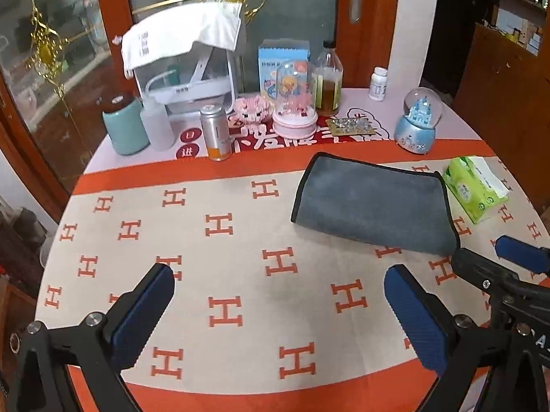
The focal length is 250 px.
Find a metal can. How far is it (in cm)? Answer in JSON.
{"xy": [213, 116], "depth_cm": 45.4}
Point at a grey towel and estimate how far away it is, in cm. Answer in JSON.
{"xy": [351, 199], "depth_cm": 42.8}
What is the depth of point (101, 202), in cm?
45.1
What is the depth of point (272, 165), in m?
0.509
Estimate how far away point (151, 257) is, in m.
0.371
